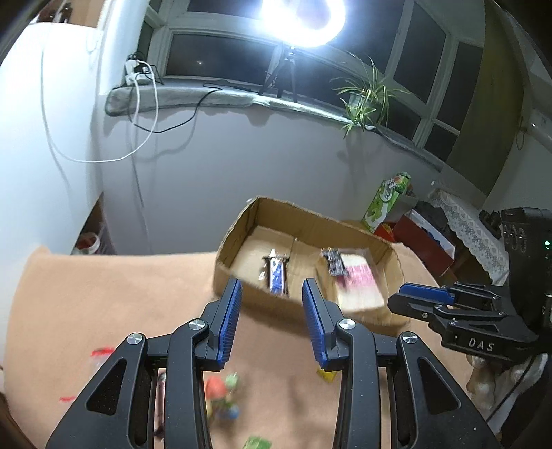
Is the surface at (x=113, y=102) or is the tan table @ (x=114, y=297) the farther one from the camera?
The surface at (x=113, y=102) lies farther out.
Depth estimate for the surface at (x=193, y=165), please. No need to be exact.
Depth: 60 centimetres.
Distance of the surface at (x=223, y=125) from the lens? No need to be exact.
55 centimetres from the camera.
Need depth of the surface at (x=184, y=321) from the camera. No need to be exact.
It's 22 centimetres away.
